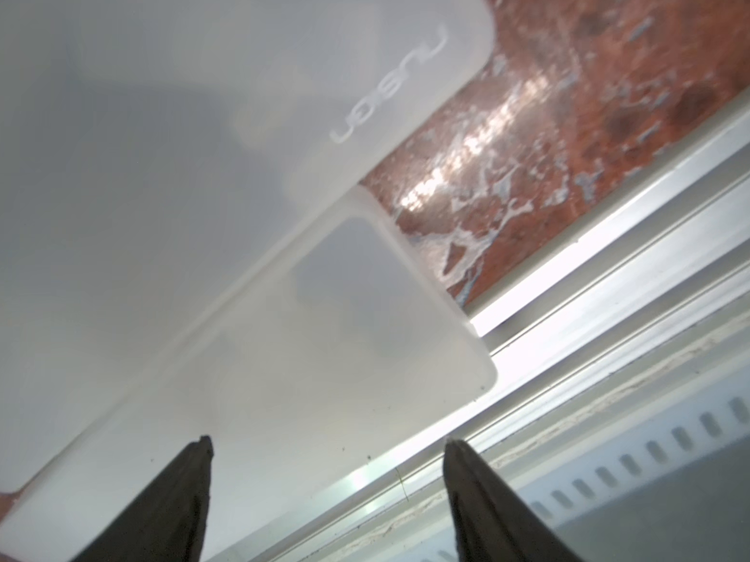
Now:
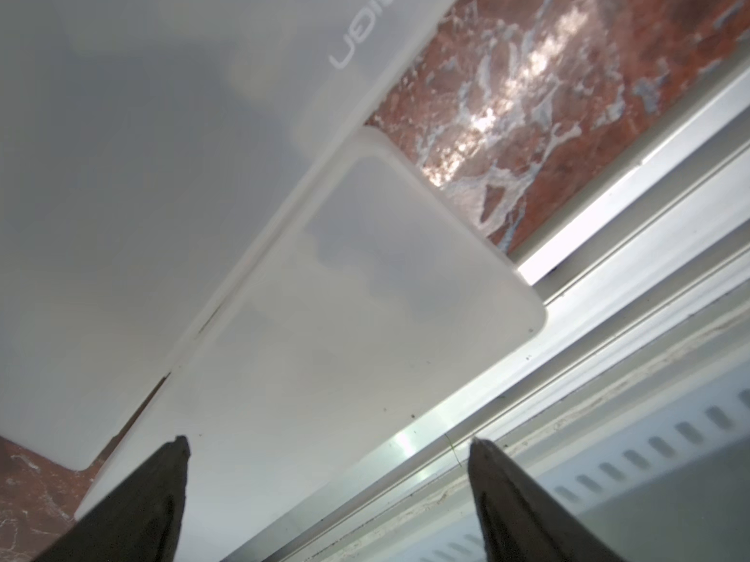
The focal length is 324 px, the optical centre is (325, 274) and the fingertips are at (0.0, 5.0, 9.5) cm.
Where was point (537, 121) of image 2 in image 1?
[497, 194]
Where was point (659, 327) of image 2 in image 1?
[586, 381]
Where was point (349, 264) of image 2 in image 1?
[326, 310]
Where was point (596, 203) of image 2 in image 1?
[541, 270]
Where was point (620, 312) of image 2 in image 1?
[555, 366]
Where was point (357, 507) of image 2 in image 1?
[302, 539]
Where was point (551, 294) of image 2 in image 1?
[497, 345]
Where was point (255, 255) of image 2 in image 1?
[235, 292]
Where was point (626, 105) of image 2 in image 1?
[569, 192]
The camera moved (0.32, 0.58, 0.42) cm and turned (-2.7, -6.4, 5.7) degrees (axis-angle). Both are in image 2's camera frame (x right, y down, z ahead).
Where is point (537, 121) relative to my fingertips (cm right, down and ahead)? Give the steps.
Same point in image 1: (497, 194)
Lens distortion: small, but non-square pixels can throw off triangulation
Depth by eye ≈ 8.7 cm
Right of the camera ≈ 5.7 cm
Down from the camera ≈ -3.8 cm
From the fingertips = (right, down, depth) − fingertips = (5.7, -3.8, 8.7) − (0.0, 5.0, 9.5) = (5.7, -8.8, -0.8) cm
Would the fingertips close on that exact spot? no
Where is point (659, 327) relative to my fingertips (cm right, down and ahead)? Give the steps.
Same point in image 1: (586, 381)
Lens distortion: small, but non-square pixels can throw off triangulation
Depth by eye ≈ 11.3 cm
Right of the camera ≈ 11.7 cm
Down from the camera ≈ 1.7 cm
From the fingertips = (right, down, depth) − fingertips = (11.7, 1.7, 11.3) − (0.0, 5.0, 9.5) = (11.7, -3.3, 1.8) cm
Would the fingertips close on that exact spot? no
